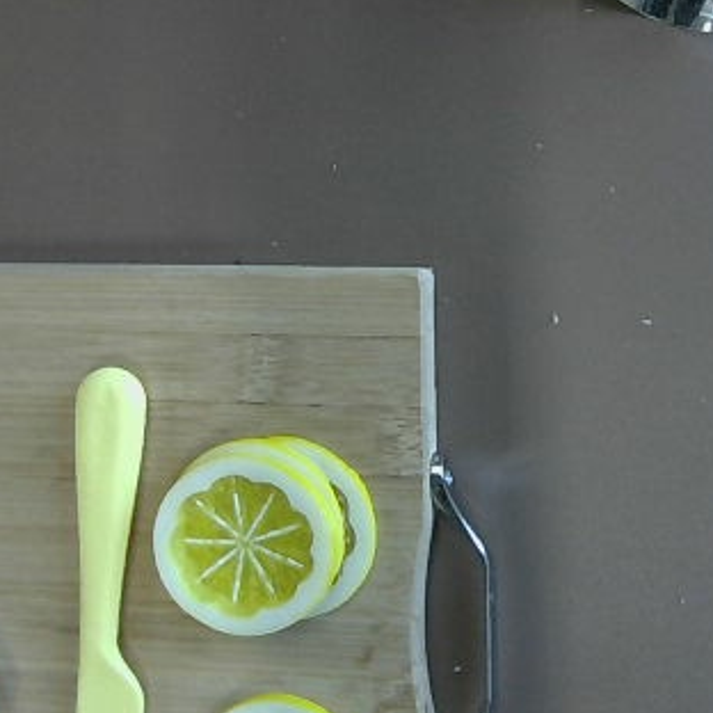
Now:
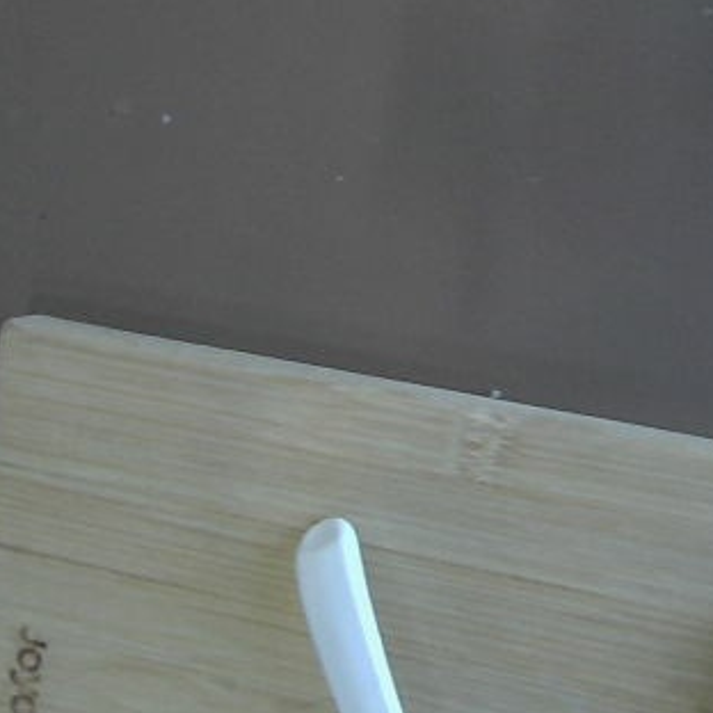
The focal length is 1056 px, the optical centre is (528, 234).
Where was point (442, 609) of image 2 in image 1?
out of view
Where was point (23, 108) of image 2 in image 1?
out of view
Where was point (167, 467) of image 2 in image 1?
out of view
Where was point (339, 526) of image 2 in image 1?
out of view
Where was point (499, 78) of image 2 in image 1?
out of view
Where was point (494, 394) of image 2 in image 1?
out of view
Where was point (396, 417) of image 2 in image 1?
out of view
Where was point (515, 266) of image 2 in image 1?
out of view
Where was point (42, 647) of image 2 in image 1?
out of view
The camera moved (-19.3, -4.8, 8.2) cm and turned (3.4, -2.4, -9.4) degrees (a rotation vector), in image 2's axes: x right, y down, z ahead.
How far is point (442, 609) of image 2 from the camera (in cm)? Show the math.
Match in image 1: out of view, so can't triangulate
Estimated depth ≈ 27.6 cm
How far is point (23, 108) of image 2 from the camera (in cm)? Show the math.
Match in image 1: out of view, so can't triangulate
Estimated depth ≈ 31.7 cm
